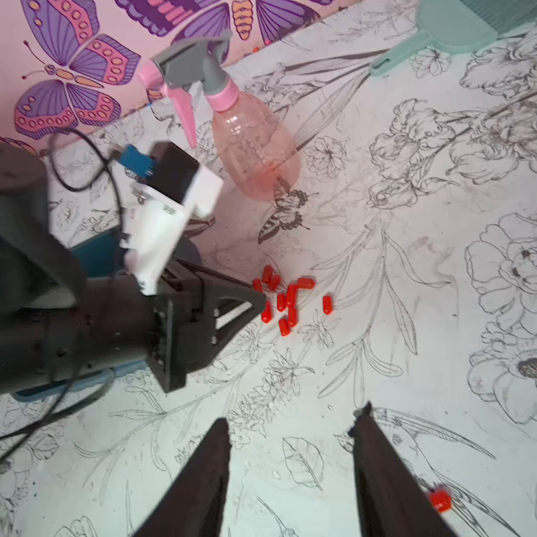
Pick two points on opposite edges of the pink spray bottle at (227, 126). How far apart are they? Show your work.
Actual size ≈ 17.6 cm
Endpoints: (177, 43), (271, 200)
Size in the image = √((271 − 177)² + (200 − 43)²) = 183 px
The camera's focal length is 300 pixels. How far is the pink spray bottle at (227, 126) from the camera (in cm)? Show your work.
Depth = focal length × actual size ÷ size in the image = 300 × 17.6 ÷ 183 = 28.9 cm
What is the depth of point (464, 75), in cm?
35.4
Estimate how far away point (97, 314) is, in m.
0.176
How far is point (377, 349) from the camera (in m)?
0.287
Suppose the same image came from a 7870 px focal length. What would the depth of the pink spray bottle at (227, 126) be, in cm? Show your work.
Depth = focal length × actual size ÷ size in the image = 7870 × 17.6 ÷ 183 = 756.9 cm
